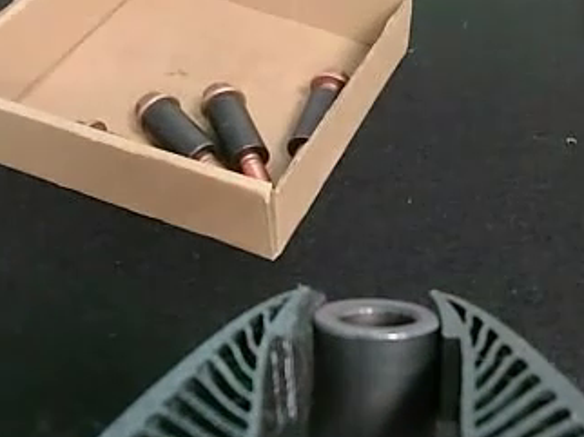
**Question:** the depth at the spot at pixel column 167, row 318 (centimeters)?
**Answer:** ~32.4 cm.

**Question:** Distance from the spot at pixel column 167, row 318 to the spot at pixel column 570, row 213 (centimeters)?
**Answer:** ~17.5 cm.

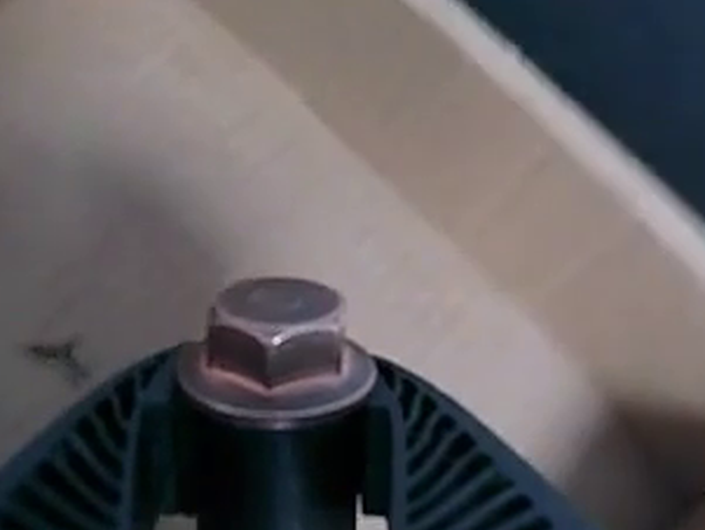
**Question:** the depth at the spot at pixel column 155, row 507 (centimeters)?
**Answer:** ~11.6 cm.

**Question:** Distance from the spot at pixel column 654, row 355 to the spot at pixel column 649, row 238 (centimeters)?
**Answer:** ~2.5 cm.

